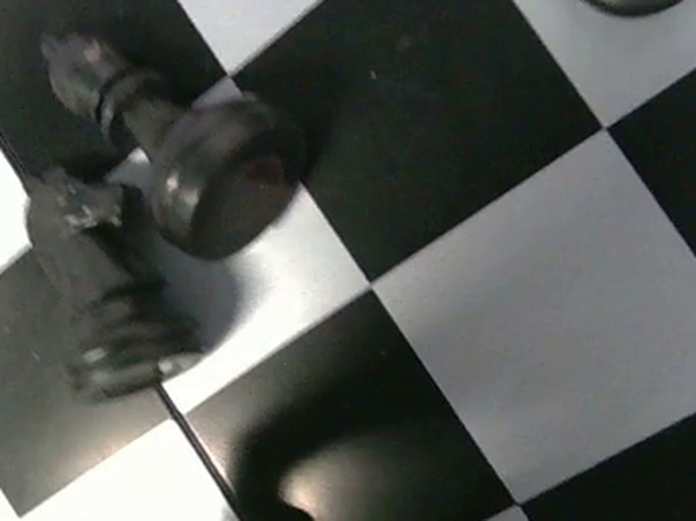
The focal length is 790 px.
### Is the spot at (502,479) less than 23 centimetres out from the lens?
yes

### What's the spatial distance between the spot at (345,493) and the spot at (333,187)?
3.9 centimetres

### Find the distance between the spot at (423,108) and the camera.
9.4 centimetres

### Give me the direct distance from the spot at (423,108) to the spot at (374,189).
1.1 centimetres

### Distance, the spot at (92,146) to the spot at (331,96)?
3.4 centimetres

